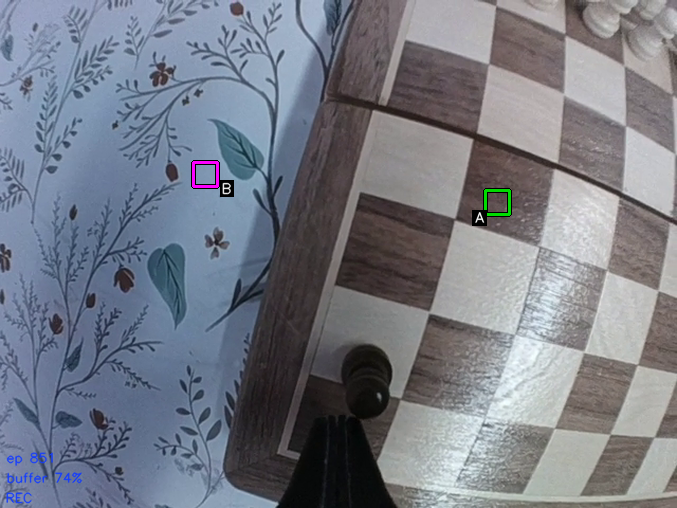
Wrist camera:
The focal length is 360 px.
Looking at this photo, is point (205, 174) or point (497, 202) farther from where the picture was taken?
Point (205, 174)
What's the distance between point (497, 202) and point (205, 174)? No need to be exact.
0.11 metres
